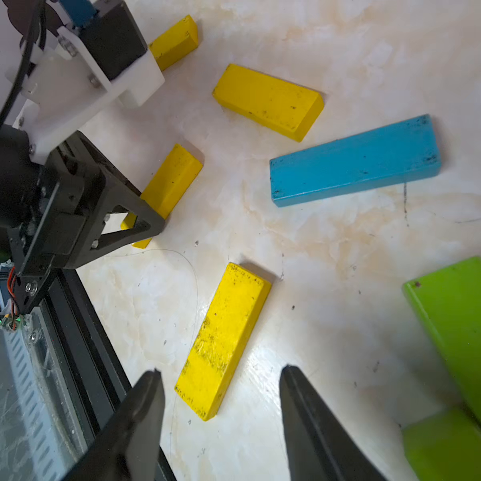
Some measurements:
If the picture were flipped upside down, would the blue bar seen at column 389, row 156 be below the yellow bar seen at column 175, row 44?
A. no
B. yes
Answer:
A.
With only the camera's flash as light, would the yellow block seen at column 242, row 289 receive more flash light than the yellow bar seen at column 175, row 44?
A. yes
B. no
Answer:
A.
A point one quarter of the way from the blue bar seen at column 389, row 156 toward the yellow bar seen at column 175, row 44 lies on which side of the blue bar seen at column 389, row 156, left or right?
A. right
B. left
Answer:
B.
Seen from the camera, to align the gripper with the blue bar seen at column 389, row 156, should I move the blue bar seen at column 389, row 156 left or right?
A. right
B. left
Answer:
B.
